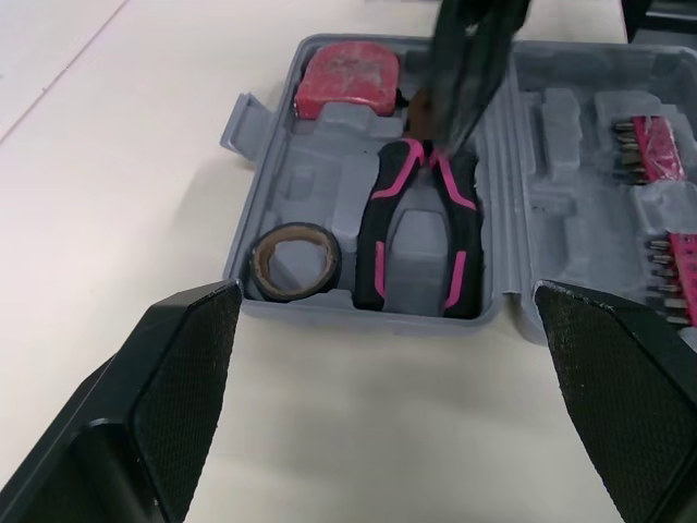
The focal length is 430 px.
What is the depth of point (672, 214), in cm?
20.2
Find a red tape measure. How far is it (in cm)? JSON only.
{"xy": [349, 80], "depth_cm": 25.6}
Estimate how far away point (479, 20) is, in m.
0.182
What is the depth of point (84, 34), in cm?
35.7
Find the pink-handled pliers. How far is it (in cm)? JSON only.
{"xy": [465, 234], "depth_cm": 19.6}
